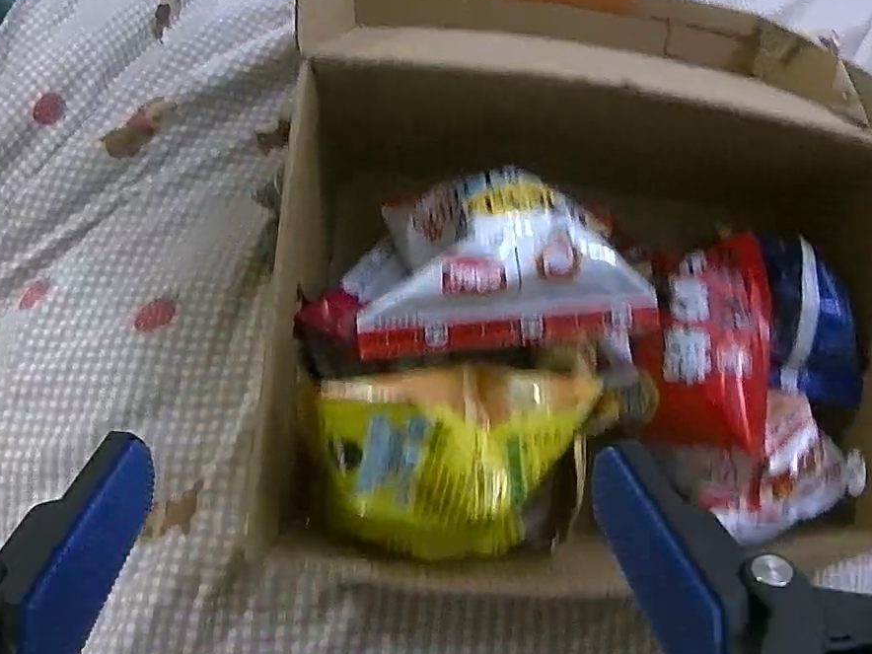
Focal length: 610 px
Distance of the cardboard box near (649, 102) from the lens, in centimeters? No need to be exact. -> 21 centimeters from the camera.
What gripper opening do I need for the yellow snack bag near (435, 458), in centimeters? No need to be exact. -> That'd be about 8 centimeters.
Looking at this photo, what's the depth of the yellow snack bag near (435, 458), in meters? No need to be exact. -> The camera is 0.18 meters from the yellow snack bag near (435, 458).
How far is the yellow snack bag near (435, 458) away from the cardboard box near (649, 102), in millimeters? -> Close to 156 millimeters.
